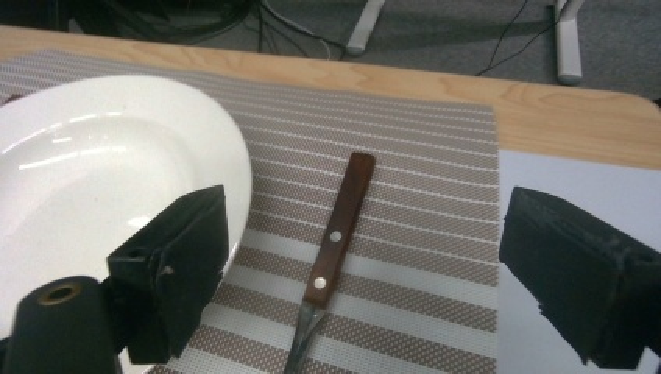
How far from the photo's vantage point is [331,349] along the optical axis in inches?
6.36

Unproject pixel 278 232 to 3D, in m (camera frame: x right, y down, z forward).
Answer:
(-0.030, 0.027, 0.198)

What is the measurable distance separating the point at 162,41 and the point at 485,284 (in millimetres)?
1494

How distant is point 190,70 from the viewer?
32.1 cm

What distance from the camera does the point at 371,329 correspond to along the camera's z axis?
16.6cm

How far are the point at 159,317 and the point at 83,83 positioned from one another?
0.23m

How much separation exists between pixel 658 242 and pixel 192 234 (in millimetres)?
234

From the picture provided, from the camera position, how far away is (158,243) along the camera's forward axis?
0.06 meters

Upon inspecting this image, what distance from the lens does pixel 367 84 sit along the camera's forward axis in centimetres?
29.6

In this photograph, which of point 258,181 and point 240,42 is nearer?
point 258,181

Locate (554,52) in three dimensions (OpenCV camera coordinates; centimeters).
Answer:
(83.2, -49.9, 124.7)

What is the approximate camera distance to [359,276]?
0.595ft

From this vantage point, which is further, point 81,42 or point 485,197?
point 81,42

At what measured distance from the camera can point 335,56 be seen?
1.32 metres

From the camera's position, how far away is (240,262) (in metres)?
0.19

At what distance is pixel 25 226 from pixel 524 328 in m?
0.28

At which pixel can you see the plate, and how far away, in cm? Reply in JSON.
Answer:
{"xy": [92, 179], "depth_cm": 21.8}
